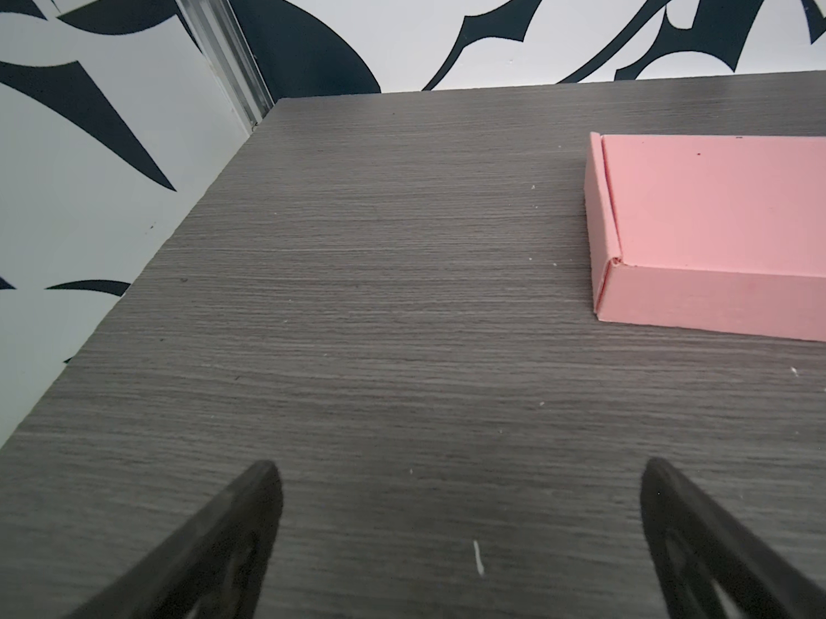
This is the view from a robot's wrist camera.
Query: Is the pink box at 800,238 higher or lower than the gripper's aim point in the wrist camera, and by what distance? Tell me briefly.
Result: I'd say 24 millimetres up.
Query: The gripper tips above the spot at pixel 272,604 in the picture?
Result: Yes.
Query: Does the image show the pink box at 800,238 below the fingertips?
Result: No.
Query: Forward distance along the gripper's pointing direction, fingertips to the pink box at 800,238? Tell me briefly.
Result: Around 93 millimetres to go.
